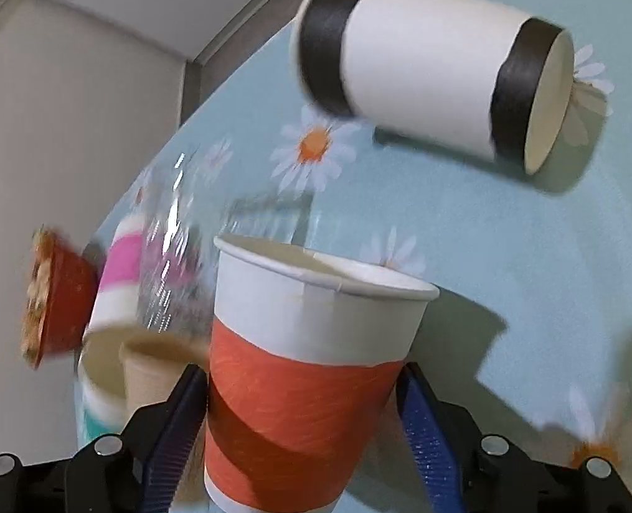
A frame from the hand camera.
Q1. What distance separates pixel x=518, y=148 from the black-banded cup near x=434, y=70 in cm? Digits only.
A1. 3.4

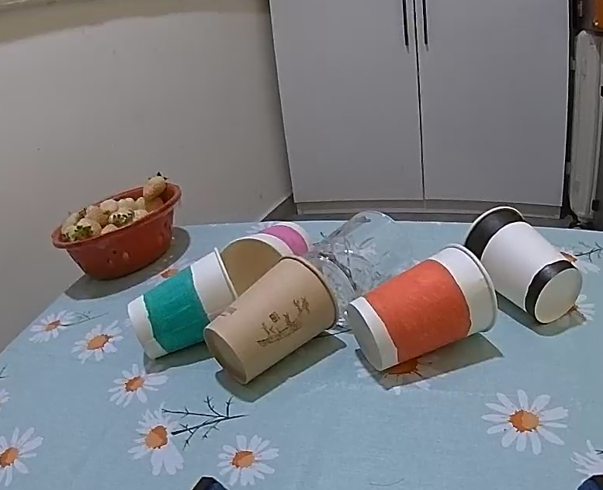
Q2. What distance separates pixel x=291, y=171 from pixel x=518, y=169 in cm? Digits only.
A2. 83.2

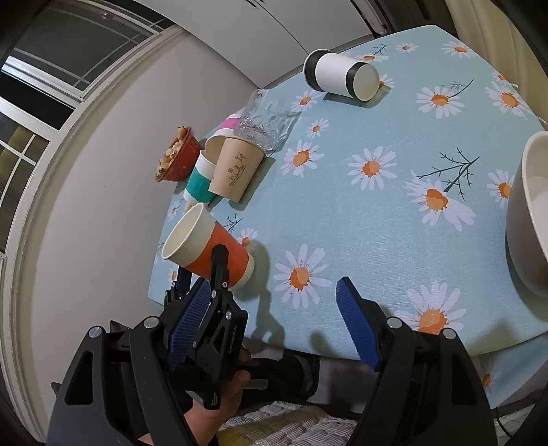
Q3. What distance separates pixel x=223, y=61 from the tan cup near x=236, y=168 in cm? Digits only.
A3. 153.5

